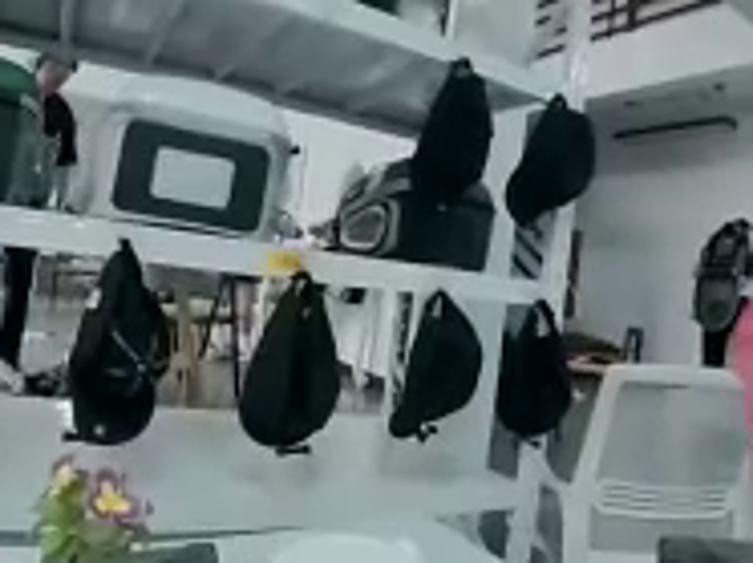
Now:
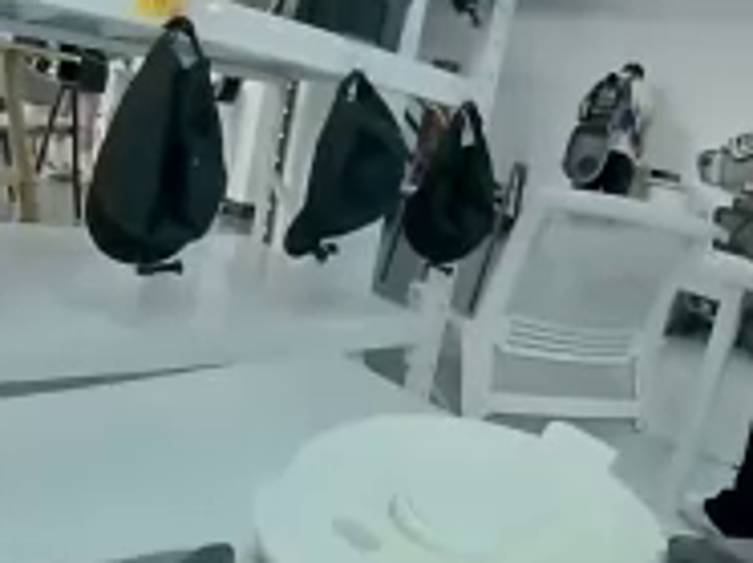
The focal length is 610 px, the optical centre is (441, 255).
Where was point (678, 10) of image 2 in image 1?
out of view
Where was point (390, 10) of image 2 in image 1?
[477, 225]
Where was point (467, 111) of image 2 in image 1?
[540, 308]
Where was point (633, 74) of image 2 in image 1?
[742, 226]
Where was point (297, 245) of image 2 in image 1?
[400, 429]
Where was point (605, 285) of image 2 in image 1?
[692, 446]
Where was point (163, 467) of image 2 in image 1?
out of view
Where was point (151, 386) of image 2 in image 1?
[282, 537]
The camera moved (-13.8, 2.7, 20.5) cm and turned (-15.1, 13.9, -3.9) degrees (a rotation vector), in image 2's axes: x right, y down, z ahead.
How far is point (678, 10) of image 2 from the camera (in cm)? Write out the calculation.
In image 1: out of view, so can't triangulate
Estimated depth ≈ 414.8 cm
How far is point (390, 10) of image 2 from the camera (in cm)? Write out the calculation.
In image 1: (477, 225)
Lens distortion: too large to triangulate
Estimated depth ≈ 109.1 cm
